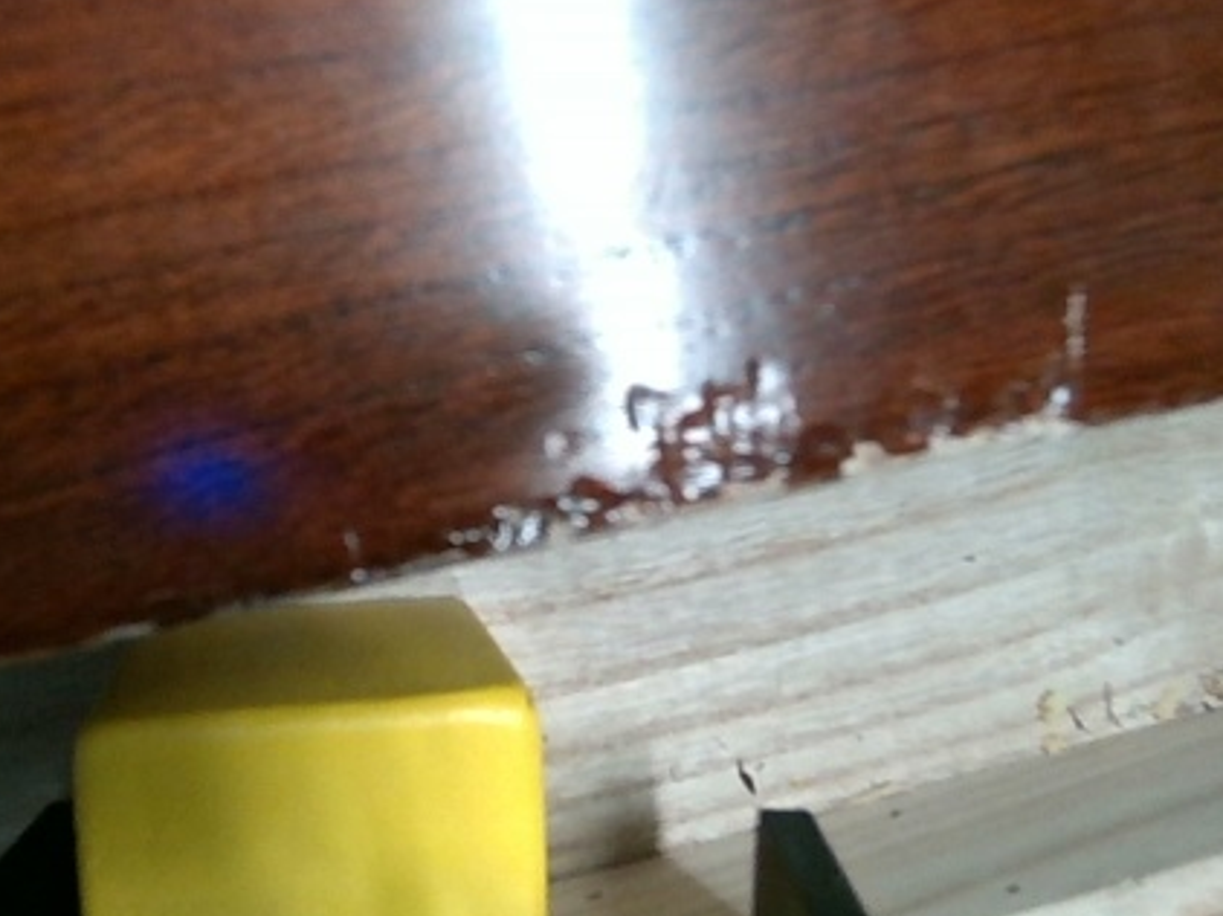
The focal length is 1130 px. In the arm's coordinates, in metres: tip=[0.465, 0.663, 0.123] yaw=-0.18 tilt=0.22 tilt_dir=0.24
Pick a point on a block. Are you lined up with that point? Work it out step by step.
Block: pixel (311, 865)
Where the gripper would land: (443, 838)
Offset right in the image ≈ -0.021 m
Offset up in the image ≈ 0.019 m (measured parallel to the ground, though from here the point appears below the landing spot)
Image right, in the arm's axes = (cos(yaw), sin(yaw)) = (cos(-0.18), sin(-0.18)) = (0.984, -0.179)
Image up, in the arm's axes = (-sin(yaw), cos(yaw)) = (0.179, 0.984)
Move = offset right * image right + offset up * image up = -0.021 * (0.984, -0.179) + 0.019 * (0.179, 0.984) = (-0.017, 0.022) m
New position = tip + move = (0.465, 0.663) + (-0.017, 0.022) = (0.448, 0.685) m
Length of the move = sqrt((-0.017)^2 + 0.022^2) = 0.028 m
Lined up (within 0.02 m)? 0.028 >= 0.02, so no
